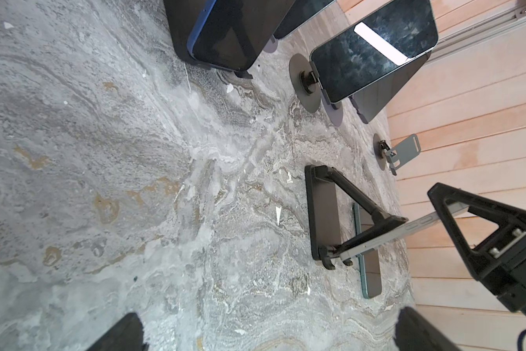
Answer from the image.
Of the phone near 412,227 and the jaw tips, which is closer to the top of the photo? The phone near 412,227.
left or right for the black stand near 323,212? Right.
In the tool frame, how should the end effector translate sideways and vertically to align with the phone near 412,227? Right 15.7 cm and down 8.7 cm.
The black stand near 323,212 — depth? 34.8 cm.
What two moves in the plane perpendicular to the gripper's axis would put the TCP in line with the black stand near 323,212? Right 7.5 cm and down 11.2 cm.
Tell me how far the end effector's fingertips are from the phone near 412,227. 24.3 cm.
